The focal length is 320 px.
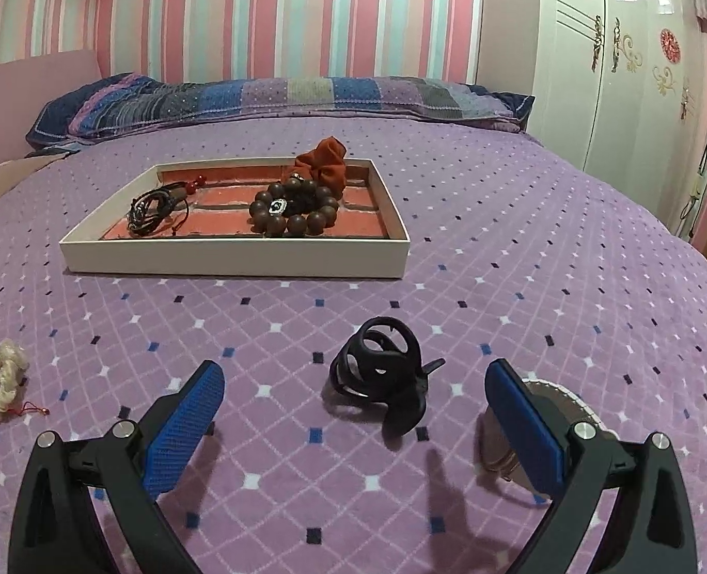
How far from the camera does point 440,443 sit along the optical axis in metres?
0.140

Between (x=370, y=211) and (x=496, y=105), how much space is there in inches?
44.65

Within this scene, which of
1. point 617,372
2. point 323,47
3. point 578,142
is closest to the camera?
point 617,372

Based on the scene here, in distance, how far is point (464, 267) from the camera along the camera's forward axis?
10.66 inches

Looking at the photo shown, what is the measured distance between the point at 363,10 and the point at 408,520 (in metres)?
1.871

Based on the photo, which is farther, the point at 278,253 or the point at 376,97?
the point at 376,97

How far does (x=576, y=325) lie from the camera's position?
0.203 m

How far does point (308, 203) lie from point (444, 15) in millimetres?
1716

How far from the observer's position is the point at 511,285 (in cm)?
24.9

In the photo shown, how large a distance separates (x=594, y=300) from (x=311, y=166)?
36.2 cm

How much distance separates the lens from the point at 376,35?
128.7 centimetres

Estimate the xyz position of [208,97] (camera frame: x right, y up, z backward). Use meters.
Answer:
(-0.516, 0.669, -0.907)

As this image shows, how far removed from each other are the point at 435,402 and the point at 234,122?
3.450 ft

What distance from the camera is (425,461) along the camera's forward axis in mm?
132

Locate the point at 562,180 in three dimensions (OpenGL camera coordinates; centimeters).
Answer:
(45.5, 22.5, -55.9)

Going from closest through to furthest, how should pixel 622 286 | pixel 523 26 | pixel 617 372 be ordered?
1. pixel 617 372
2. pixel 622 286
3. pixel 523 26

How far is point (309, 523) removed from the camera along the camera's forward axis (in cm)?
10.6

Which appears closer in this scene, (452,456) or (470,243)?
(452,456)

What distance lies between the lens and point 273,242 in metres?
0.227

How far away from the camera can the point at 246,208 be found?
0.345 m

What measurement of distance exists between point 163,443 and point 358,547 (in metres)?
0.089

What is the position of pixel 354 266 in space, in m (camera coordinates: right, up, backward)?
(0.001, 0.016, -0.245)

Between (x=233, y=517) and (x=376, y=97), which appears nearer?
(x=233, y=517)
